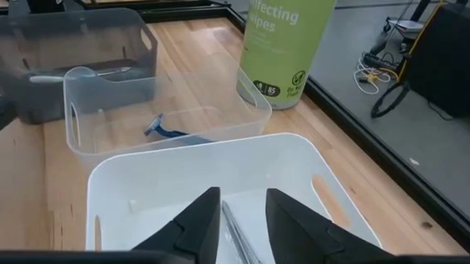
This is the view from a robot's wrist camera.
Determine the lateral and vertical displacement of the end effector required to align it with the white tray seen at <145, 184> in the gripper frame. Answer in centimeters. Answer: Left: 8.3 centimeters, then down: 5.9 centimeters
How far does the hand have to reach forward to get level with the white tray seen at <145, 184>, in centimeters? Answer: ~12.5 centimeters
